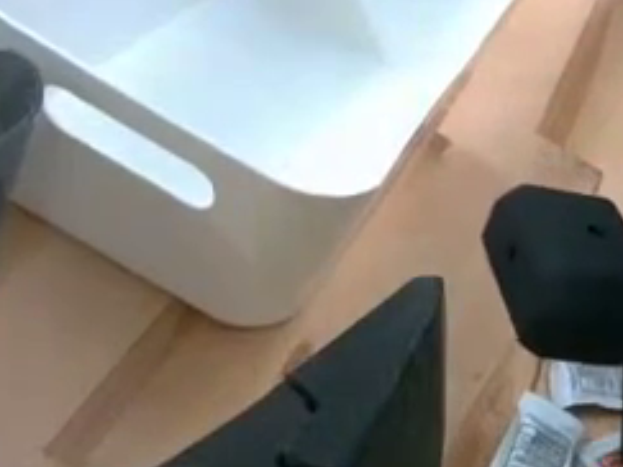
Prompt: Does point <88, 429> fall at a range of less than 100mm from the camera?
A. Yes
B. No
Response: B

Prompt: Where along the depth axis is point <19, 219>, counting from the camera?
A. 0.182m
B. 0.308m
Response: B

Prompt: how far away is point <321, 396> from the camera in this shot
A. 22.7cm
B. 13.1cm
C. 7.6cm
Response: C

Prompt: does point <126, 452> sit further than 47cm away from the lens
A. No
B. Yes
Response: A

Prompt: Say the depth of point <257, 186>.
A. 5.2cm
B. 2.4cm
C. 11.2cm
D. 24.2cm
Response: D

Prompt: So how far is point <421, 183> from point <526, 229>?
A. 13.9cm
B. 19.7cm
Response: A

